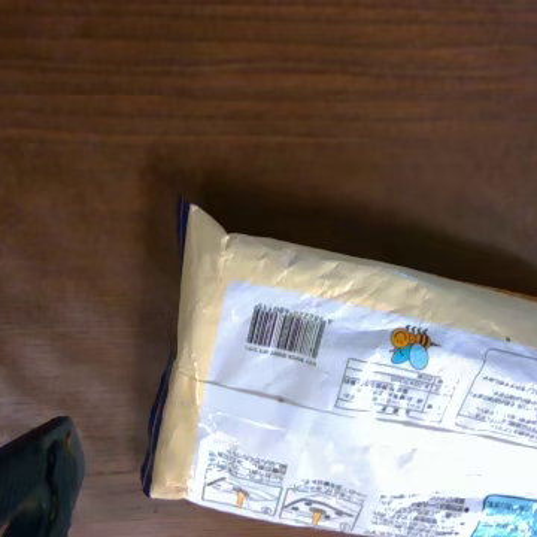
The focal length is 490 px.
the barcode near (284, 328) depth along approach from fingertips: 0.068 metres.
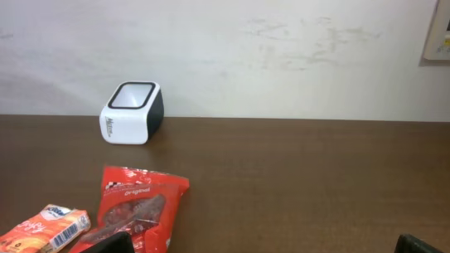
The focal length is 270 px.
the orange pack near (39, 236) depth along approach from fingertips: 0.139 metres.
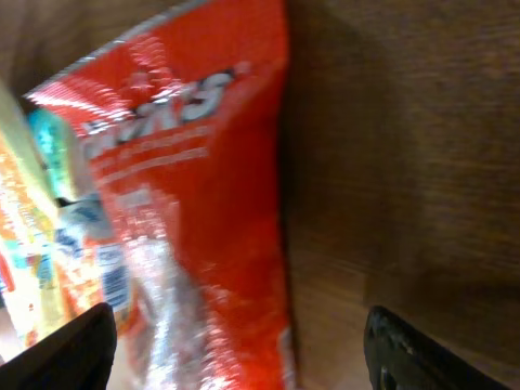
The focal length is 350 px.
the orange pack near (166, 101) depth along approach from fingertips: 0.043 metres.
